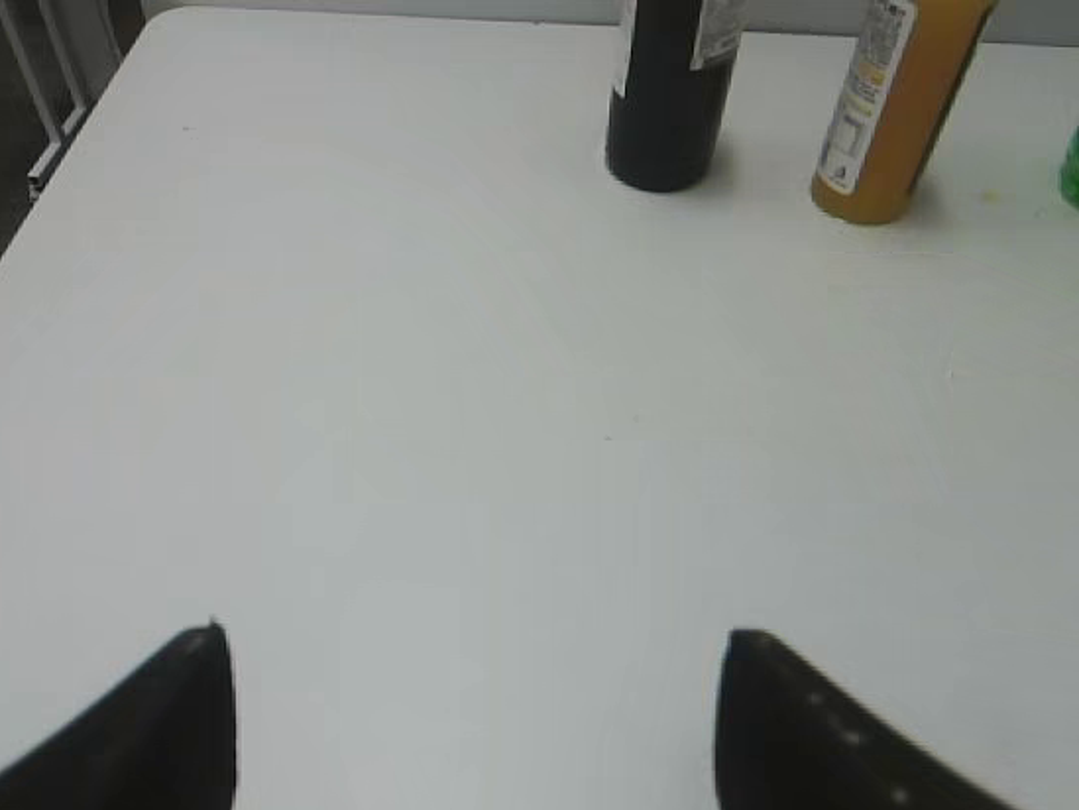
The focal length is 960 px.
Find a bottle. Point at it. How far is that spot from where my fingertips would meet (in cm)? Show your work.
Where the fingertips would meet: pixel (472, 725), depth ≈ 12.0 cm
Bottle: pixel (914, 50), depth ≈ 44.1 cm
Forward = object depth - fingertip depth = 44.1 - 12.0 = 32.1 cm
Right of the fingertips ≈ 20.7 cm
Down from the fingertips ≈ -21.1 cm
Total distance = sqrt(forward^2 + right^2 + down^2) = sqrt(32.1^2 + 20.7^2 + (-21.1)^2) = 43.6 cm
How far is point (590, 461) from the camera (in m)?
0.408
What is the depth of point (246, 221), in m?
0.515
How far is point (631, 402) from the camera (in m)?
0.429
